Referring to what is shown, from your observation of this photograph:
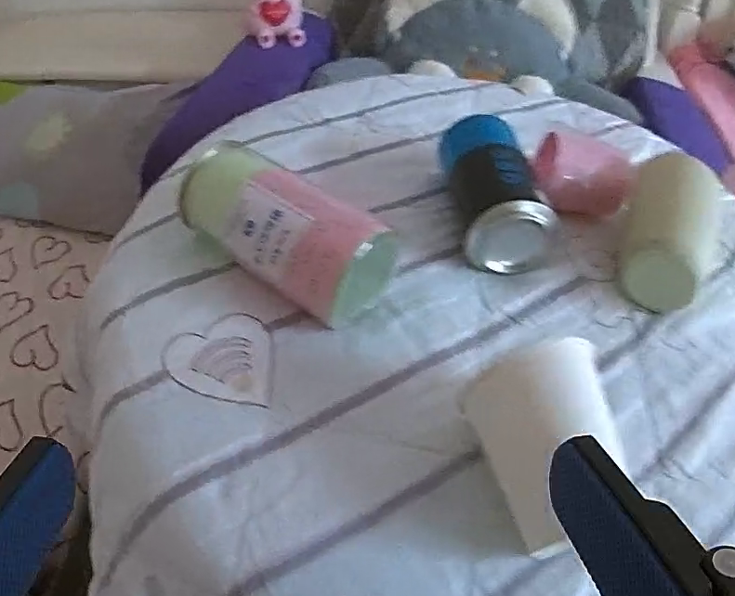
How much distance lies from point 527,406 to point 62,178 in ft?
3.25

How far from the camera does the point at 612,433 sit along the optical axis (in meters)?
0.24

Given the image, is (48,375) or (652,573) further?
(48,375)

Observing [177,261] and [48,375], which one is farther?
[48,375]

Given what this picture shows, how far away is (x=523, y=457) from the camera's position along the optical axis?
0.24 m

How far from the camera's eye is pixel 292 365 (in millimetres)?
311

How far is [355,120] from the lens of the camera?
49.6 centimetres

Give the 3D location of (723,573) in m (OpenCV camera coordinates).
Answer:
(0.054, 0.041, 0.066)

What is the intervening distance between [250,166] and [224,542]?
214 mm

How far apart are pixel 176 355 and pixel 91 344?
6.9 cm

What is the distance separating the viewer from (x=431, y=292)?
35.9 centimetres

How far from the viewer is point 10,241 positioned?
3.110 feet

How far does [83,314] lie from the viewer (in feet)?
1.17

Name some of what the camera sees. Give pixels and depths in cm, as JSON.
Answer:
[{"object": "pale green cup", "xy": [666, 233], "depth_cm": 33.1}, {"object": "pink cup", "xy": [587, 173], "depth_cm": 39.0}, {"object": "pink-and-green can", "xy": [290, 233], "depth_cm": 30.5}, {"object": "blue-and-black can", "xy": [494, 196], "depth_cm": 34.8}, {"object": "white paper cup", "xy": [541, 437], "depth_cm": 23.5}, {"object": "striped white cloth", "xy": [322, 502], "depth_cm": 25.8}]

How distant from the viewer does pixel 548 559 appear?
9.60 inches

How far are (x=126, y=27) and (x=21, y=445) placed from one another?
108.5cm

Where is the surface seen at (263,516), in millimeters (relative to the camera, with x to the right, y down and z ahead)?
(-47, 103, 251)

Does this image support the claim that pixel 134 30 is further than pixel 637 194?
Yes
